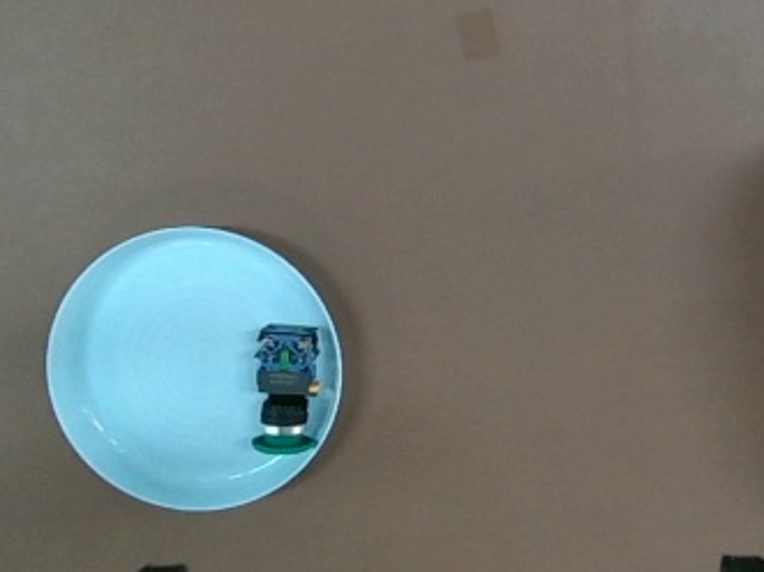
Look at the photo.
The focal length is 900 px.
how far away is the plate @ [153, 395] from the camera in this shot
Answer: roughly 58.4 cm
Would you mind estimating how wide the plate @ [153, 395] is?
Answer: roughly 18.5 cm
